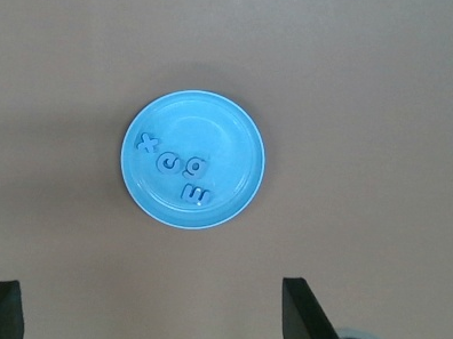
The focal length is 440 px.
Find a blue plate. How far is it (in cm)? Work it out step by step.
Location: (192, 161)
Endpoints: (121, 159), (264, 159)
Span in the image = 264 - 121 = 143 px
Actual span ≈ 19.8 cm
Depth = focal length × actual span / span in the image = 440 × 19.8 / 143 = 60.9 cm
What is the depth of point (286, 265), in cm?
65.9
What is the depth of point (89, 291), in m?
0.674
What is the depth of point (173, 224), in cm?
62.8
